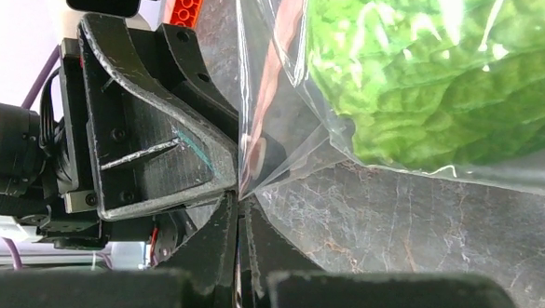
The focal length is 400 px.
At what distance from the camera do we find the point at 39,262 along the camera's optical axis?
2.489 feet

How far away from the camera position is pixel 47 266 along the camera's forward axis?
0.77 meters

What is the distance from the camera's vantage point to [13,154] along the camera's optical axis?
0.744 ft

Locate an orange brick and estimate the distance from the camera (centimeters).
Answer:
(183, 5), 46.5 centimeters

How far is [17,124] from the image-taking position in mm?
231

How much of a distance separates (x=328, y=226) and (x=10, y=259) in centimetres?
74.6

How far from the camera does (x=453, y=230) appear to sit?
0.544 ft

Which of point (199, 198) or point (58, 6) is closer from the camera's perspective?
point (199, 198)

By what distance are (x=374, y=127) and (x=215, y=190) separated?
68mm

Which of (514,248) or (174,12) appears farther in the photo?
(174,12)

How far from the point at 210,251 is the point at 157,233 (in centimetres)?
44.0

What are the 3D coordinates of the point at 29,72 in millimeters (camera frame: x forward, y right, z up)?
(652, -413, 139)

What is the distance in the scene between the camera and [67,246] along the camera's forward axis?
428mm

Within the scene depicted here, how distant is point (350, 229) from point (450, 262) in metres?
0.06

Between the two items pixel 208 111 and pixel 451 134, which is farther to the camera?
pixel 208 111

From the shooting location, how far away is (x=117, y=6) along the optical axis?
0.739 ft

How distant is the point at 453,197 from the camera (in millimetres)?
167

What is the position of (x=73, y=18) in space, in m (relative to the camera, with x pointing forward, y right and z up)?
(0.208, -0.107, 0.073)
